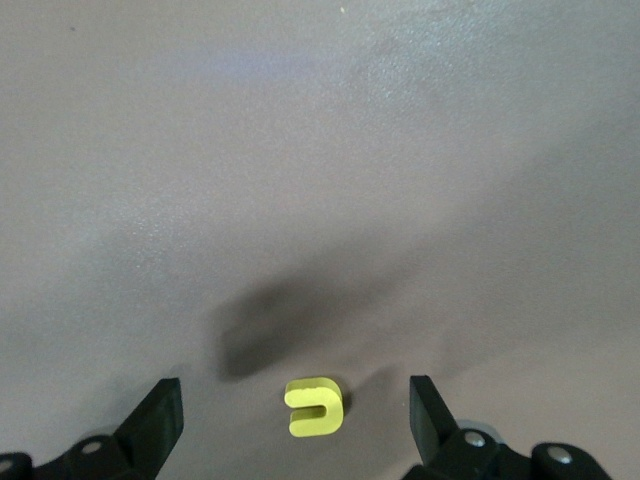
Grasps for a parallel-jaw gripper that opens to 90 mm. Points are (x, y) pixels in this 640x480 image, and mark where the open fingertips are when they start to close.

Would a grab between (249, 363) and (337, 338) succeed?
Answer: No

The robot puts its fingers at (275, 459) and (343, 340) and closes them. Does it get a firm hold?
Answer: Yes

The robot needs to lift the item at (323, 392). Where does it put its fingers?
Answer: [[264, 410], [367, 395]]

